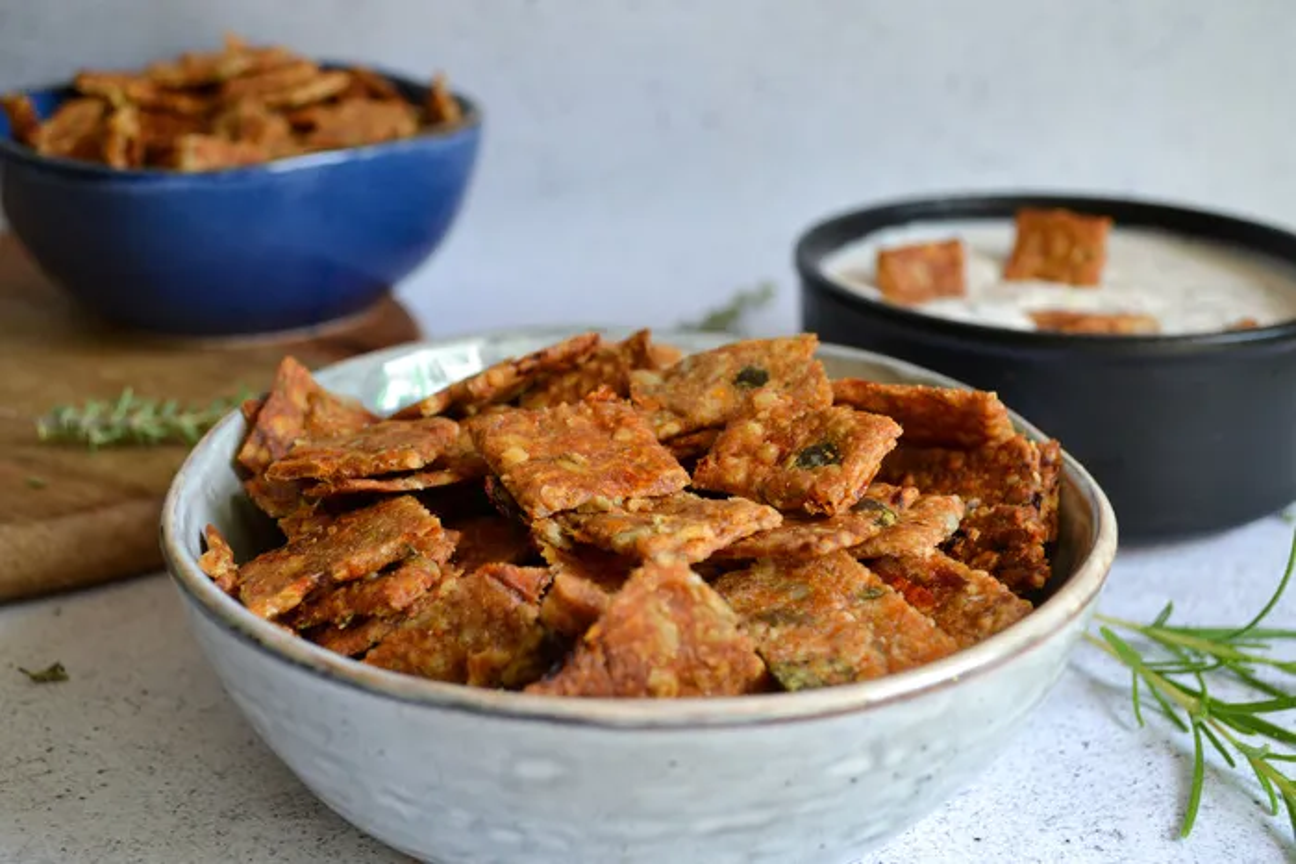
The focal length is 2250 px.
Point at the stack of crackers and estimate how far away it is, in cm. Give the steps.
Location: (647, 524)
Edges: (210, 531), (1054, 524)
Size in the image = sqrt((1054 - 210)**2 + (531 - 524)**2) = 844 px
True size ~ 15.3 cm
Distance = focal length * true size / size in the image = 2250 * 15.3 / 844 = 40.8 cm
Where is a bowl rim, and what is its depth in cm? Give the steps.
Location: (635, 713)
Edges: (169, 572), (1080, 617)
Size in the image = sqrt((1080 - 169)**2 + (617 - 572)**2) = 912 px
True size ~ 14.5 cm
Distance = focal length * true size / size in the image = 2250 * 14.5 / 912 = 35.8 cm
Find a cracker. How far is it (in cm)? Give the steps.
Location: (661, 644)
Edges: (528, 687), (743, 633)
Size in the image = sqrt((743 - 528)**2 + (687 - 633)**2) = 222 px
True size ~ 3.6 cm
Distance = focal length * true size / size in the image = 2250 * 3.6 / 222 = 36.5 cm
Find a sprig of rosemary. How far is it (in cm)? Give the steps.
Location: (130, 422)
Edges: (36, 428), (245, 396)
Size in the image = sqrt((245 - 36)**2 + (428 - 396)**2) = 211 px
True size ~ 5.1 cm
Distance = focal length * true size / size in the image = 2250 * 5.1 / 211 = 54.4 cm
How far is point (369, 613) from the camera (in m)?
0.394
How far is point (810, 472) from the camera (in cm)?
40.5
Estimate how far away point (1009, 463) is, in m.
0.428
